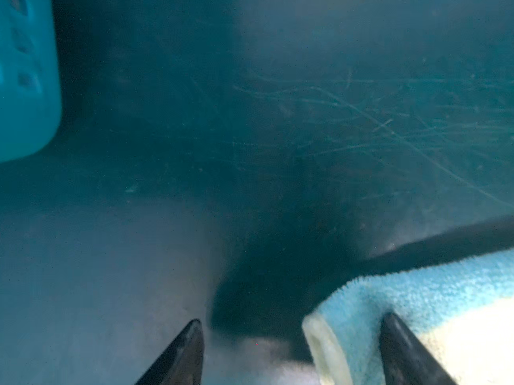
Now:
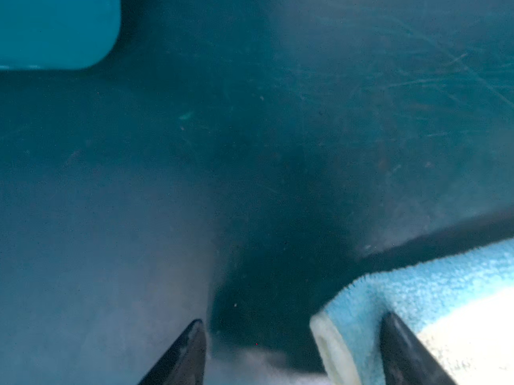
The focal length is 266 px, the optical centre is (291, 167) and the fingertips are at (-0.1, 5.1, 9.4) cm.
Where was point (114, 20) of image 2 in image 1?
[54, 111]
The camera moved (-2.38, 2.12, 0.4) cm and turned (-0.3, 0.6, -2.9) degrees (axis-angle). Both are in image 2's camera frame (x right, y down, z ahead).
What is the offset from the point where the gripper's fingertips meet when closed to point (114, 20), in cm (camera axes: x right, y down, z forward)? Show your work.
Same point in image 1: (54, 111)
Lens distortion: small
With the camera's turn undone = (54, 111) rotated by (0.3, -0.6, 2.9) degrees = (52, 97)
Disparity in y = 97 - 20 = 77 px
Pixels from centre = 97 - 167 = -70 px
Depth = (focal length * move down - pixels from centre * move ahead) / disparity = (266 * 2.12 - (-70) * 0.4) / 77 = (563.92 - (-28)) / 77 = 591.92 / 77 = 7.7 cm
Right of the camera: about -5.1 cm
Down from the camera: about -4.0 cm
Offset = (right, down, depth) - fingertips = (-5.1, -4.0, 7.7) - (-0.1, 5.1, 9.4) = (-5.0, -9.1, -1.7) cm
Is that point where the fingertips would close? no
